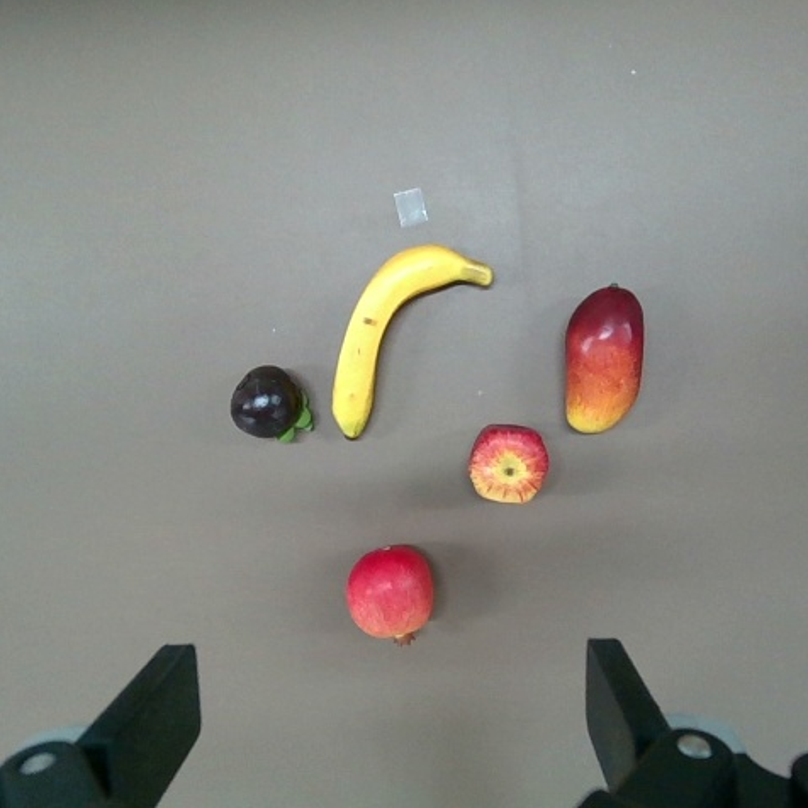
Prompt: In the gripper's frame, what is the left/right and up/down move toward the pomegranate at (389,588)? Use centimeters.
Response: Move 3.1 cm left and 12.1 cm down.

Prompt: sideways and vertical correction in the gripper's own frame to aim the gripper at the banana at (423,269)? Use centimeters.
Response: Move the gripper 0.2 cm left and 14.3 cm up.

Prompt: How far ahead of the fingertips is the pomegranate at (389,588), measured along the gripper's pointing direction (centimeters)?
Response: Roughly 37.5 cm.

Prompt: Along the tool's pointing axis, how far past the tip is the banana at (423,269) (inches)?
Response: 15.4 in from the fingertips.

